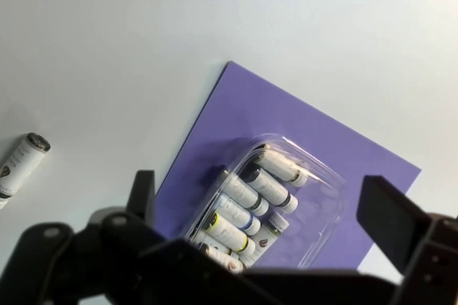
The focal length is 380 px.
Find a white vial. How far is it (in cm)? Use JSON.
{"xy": [29, 153], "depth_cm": 34.6}
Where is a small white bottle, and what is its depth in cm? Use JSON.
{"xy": [270, 231], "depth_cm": 45.4}
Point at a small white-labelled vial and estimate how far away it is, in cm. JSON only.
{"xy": [244, 195], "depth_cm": 42.4}
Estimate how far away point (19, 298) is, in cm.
8.4
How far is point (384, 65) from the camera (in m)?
0.449
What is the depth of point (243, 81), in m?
0.405
